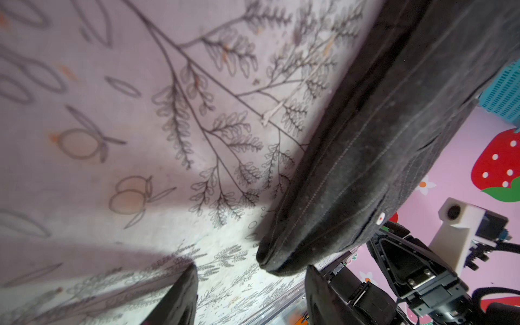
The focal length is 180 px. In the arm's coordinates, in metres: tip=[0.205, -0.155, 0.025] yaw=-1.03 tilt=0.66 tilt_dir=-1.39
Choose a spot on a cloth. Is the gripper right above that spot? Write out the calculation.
Cloth: pixel (437, 48)
Where the gripper would land: (231, 246)
Offset right in the picture ≈ 0.060 m
Offset up in the picture ≈ 0.091 m
Picture right, in the arm's axes = (cos(yaw), sin(yaw)) = (cos(-1.03), sin(-1.03)) = (0.515, -0.857)
Picture up, in the arm's axes = (-sin(yaw), cos(yaw)) = (0.857, 0.515)
Move = offset right * picture right + offset up * picture up = 0.060 * (0.515, -0.857) + 0.091 * (0.857, 0.515) = (0.109, -0.005) m
New position = tip + move = (0.205, -0.155) + (0.109, -0.005) = (0.314, -0.160) m
Length of the move = sqrt(0.109^2 + (-0.005)^2) = 0.109 m
Lined up (within 0.02 m)? 0.109 >= 0.02, so no
